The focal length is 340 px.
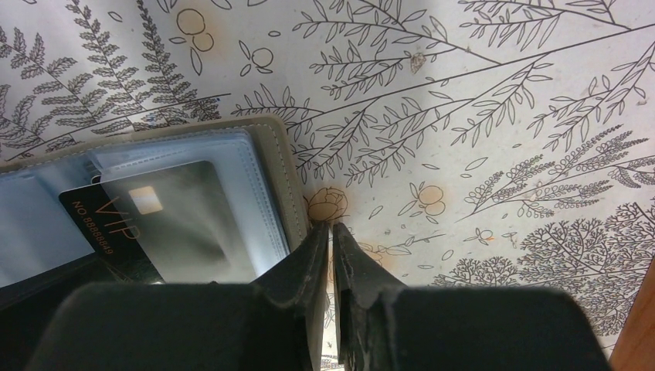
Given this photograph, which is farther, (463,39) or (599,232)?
(599,232)

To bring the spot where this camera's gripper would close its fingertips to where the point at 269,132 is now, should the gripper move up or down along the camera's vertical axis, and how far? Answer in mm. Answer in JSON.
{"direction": "up", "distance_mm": 39}

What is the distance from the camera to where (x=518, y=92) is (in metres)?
0.118

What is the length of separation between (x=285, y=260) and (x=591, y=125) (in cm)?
12.3

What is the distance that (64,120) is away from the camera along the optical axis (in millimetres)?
123

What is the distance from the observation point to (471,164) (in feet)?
0.438

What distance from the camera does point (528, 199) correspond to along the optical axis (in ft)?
0.469

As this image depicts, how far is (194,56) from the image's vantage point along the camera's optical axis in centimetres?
11.1

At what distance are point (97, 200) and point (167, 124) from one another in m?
0.040

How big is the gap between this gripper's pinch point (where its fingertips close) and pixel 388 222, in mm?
27

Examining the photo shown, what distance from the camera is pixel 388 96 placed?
0.389 ft

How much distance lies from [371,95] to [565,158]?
8.3 centimetres

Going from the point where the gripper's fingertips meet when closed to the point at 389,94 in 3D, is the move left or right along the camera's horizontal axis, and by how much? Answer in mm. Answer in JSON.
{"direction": "right", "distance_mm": 22}

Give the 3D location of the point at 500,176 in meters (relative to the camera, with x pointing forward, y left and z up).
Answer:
(0.137, -0.070, 0.005)

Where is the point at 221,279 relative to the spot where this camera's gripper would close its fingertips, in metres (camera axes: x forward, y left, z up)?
(0.005, 0.050, -0.023)

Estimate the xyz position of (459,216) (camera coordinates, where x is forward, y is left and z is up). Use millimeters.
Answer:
(148, -57, -12)

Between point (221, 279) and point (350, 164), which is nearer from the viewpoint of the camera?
point (350, 164)

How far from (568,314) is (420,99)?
98mm

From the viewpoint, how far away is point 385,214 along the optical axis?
0.147 m

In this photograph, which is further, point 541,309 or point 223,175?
point 223,175

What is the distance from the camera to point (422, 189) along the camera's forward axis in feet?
0.460

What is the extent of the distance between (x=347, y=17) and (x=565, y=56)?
2.91 inches

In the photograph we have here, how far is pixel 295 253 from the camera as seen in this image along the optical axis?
0.104 metres

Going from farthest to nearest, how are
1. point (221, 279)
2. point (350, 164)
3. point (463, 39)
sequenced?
point (221, 279), point (350, 164), point (463, 39)

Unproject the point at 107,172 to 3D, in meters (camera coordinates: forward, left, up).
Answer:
(0.124, 0.084, 0.006)

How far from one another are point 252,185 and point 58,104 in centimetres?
7.6

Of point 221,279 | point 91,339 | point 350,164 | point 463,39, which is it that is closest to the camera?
point 91,339
